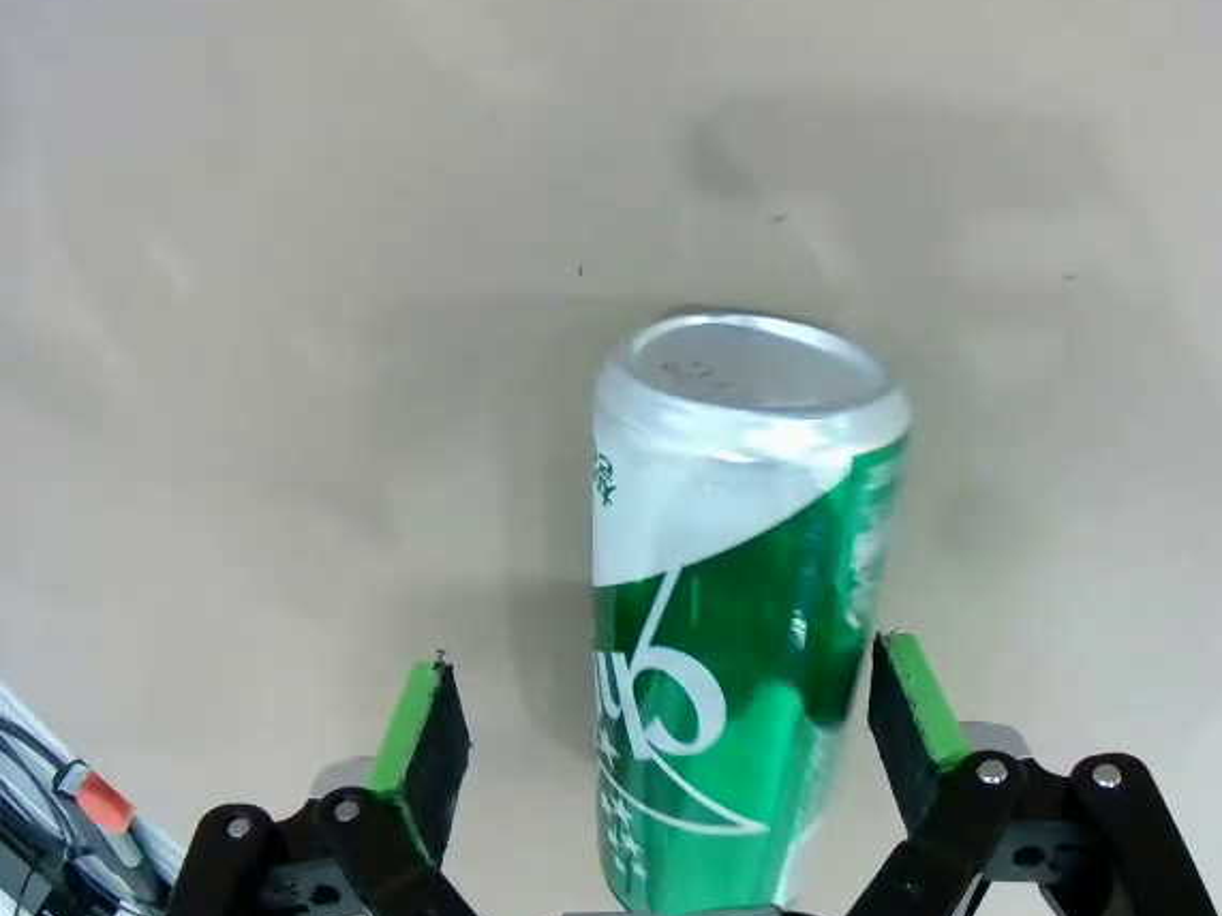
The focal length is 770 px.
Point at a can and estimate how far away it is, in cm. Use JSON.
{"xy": [750, 429], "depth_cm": 10.7}
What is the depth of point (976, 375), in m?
0.152
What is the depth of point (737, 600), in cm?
11.4
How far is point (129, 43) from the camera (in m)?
0.130
